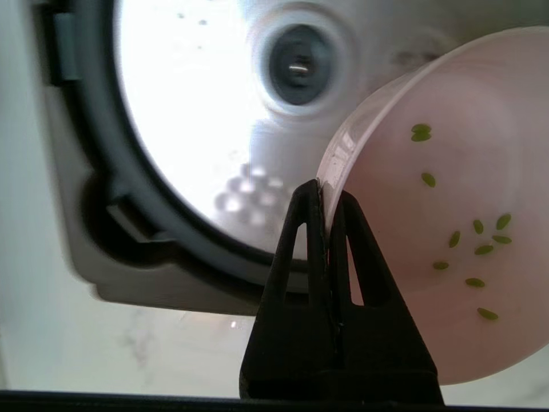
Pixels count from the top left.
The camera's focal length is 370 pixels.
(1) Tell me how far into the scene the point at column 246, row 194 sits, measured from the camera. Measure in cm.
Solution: 20.6
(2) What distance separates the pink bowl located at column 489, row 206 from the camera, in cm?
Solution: 18.2
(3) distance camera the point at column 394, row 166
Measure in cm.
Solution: 17.9
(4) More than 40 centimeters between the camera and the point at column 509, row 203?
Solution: no
